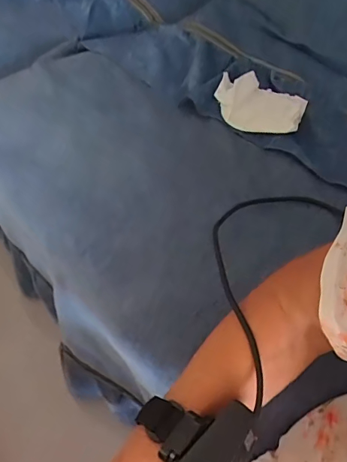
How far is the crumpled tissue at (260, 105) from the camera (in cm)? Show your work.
Edge pixels: (217, 87), (299, 123)
Physical size ≈ 12.2 cm
Size in pixels = √((299 − 217)² + (123 − 87)²) = 90 px
Focal length ≈ 440 px
Depth = focal length × physical size ÷ size in pixels = 440 × 12.2 ÷ 90 = 59.6 cm
